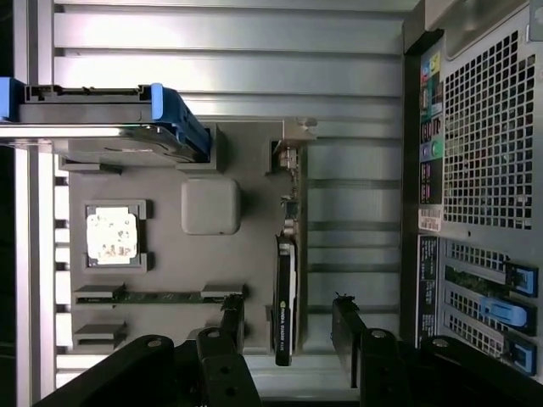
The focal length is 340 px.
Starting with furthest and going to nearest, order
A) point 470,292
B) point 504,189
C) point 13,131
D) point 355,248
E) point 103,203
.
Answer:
point 355,248
point 103,203
point 470,292
point 504,189
point 13,131

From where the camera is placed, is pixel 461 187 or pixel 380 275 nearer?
pixel 461 187

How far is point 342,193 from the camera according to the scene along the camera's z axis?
1.030 ft

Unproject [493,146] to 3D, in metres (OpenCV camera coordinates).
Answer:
(0.136, -0.038, 0.202)

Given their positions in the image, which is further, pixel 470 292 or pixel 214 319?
pixel 214 319

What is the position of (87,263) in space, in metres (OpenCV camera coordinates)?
(-0.162, 0.049, 0.293)

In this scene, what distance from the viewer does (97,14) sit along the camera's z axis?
0.307 metres

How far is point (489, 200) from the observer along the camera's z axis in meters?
0.209

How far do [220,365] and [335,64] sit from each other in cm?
29.3

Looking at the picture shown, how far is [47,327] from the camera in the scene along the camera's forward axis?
313mm

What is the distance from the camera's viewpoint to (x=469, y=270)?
0.800ft

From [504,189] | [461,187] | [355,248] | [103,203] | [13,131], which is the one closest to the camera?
[13,131]

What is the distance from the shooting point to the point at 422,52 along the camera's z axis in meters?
0.288

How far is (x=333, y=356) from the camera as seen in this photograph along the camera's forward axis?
1.047 feet

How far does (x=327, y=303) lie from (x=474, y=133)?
0.190 m

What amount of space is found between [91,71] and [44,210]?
0.137m

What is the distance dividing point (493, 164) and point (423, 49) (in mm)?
136

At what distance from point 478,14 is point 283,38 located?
0.155m

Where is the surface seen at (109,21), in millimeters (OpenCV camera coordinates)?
(-150, -173, 307)

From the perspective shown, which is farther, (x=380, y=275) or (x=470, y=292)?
(x=380, y=275)

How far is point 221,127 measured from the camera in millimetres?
304

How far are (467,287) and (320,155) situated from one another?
16.4cm

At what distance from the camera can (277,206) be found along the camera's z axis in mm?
308
